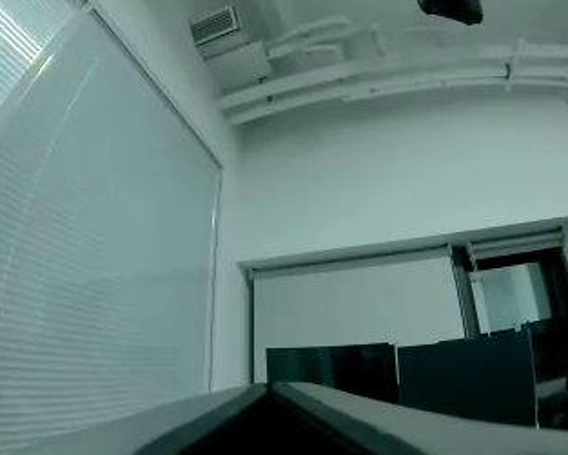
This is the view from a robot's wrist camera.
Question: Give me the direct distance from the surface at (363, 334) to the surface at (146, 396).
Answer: 1.17 m

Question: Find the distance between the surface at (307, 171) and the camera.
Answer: 1.90 m

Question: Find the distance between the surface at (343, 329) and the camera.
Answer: 1.52 m

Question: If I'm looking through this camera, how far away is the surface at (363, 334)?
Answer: 1.48 m

